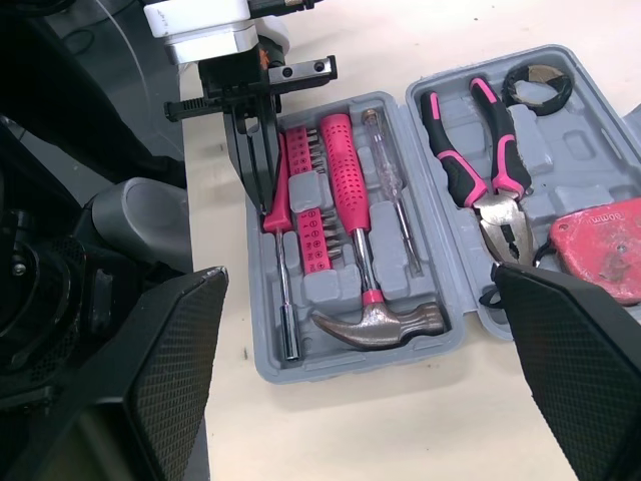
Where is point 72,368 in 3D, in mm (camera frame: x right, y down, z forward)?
(-175, 88, 274)

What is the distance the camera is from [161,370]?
0.06 metres

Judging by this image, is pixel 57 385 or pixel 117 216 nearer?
pixel 57 385

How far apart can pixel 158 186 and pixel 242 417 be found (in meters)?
0.30

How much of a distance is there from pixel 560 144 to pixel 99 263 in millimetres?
358

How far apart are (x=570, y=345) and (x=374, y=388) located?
0.17 meters

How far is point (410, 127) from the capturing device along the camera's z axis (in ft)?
0.91

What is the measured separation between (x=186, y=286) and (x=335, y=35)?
1.224ft

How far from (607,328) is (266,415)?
0.667ft

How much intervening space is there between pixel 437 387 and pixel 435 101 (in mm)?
194

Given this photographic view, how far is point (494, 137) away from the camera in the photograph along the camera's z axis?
0.847ft

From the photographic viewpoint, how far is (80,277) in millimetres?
295

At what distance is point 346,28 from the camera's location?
1.257ft

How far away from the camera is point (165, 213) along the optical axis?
1.421 ft

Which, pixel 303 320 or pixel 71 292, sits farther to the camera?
pixel 71 292

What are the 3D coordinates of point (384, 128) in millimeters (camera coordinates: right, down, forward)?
(47, -84, 284)

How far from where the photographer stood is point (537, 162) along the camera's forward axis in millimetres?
244

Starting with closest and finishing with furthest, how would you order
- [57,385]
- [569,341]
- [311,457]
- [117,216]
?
[569,341], [311,457], [57,385], [117,216]

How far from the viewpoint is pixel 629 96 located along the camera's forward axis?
0.29m

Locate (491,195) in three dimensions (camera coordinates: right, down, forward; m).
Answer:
(0.106, -0.030, 0.240)

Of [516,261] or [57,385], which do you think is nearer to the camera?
[516,261]

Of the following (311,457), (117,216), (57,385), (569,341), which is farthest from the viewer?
(117,216)

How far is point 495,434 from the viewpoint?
0.20 metres
